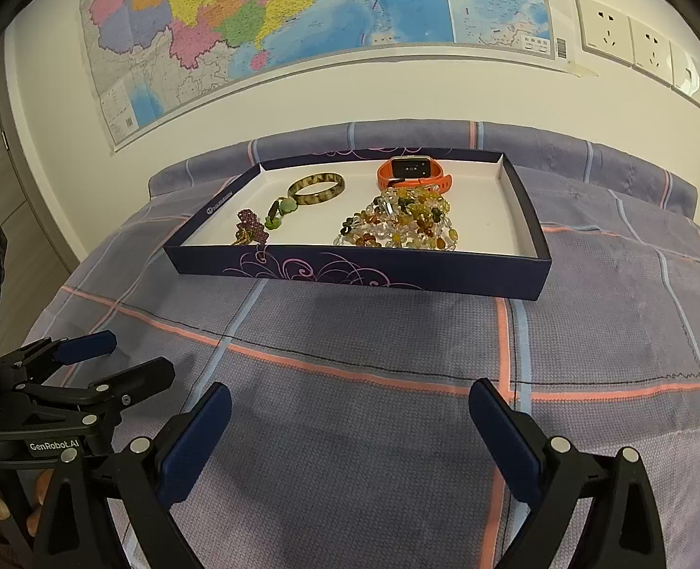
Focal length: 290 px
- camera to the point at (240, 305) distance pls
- It's about 19.4 centimeters away.
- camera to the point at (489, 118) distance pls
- It's about 31.0 centimeters away.
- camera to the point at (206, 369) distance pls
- It's about 15.8 centimeters away.
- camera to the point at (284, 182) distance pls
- It's about 34.4 centimeters away.
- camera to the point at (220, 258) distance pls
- It's about 20.9 centimeters away.
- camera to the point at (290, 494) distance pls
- It's about 10.0 centimeters away.
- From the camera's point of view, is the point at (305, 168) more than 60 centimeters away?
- no
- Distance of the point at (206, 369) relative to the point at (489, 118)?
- 41.5 centimeters or so.
